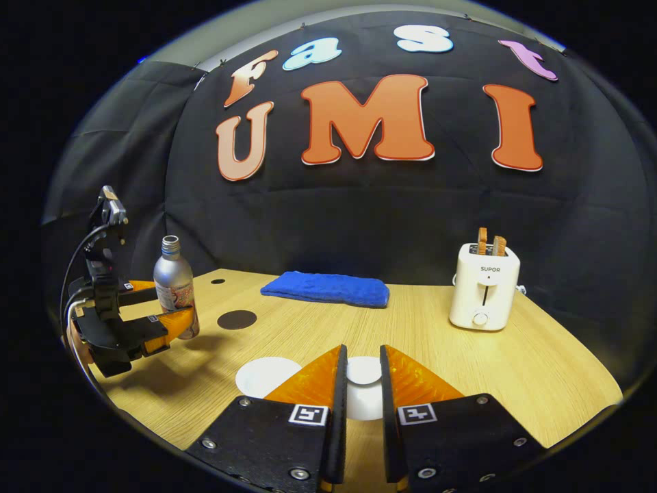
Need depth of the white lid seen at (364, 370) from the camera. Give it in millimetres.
Depth: 113 millimetres.

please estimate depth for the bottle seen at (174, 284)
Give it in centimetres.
It's about 25.1 centimetres away.

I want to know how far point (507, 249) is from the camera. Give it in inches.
Roughly 14.3 inches.

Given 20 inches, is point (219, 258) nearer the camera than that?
no

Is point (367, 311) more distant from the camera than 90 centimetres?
no

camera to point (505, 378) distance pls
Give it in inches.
Roughly 7.1 inches.

